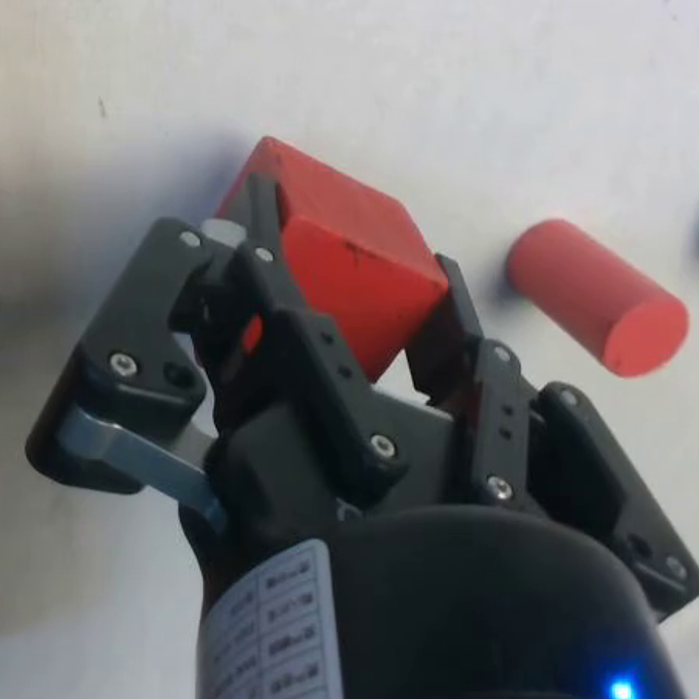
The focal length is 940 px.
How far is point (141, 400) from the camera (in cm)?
14.6
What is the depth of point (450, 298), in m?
0.232
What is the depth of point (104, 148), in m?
0.276
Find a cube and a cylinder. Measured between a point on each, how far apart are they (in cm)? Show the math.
Cube: pixel (349, 256), depth ~ 22.6 cm
Cylinder: pixel (594, 296), depth ~ 29.3 cm
Difference across the image ~ 8.4 cm
Depth difference = 29.3 - 22.6 = 6.7 cm
Total distance = sqrt(difference across the image**2 + depth difference**2) = sqrt(8.4**2 + 6.7**2) = 10.7 cm
